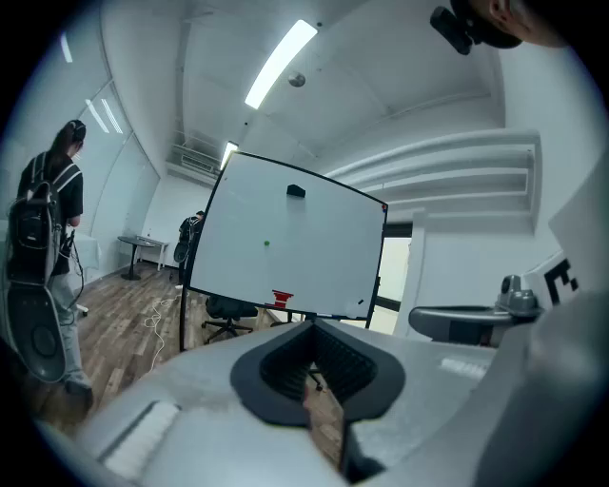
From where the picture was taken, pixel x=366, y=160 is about 0.989 m away.
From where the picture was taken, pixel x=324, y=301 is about 0.905 m away.
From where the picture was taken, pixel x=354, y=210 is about 1.000 m away.
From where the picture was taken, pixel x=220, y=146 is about 2.852 m away.
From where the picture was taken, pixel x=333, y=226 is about 0.951 m away.
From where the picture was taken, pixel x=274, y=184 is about 0.869 m away.
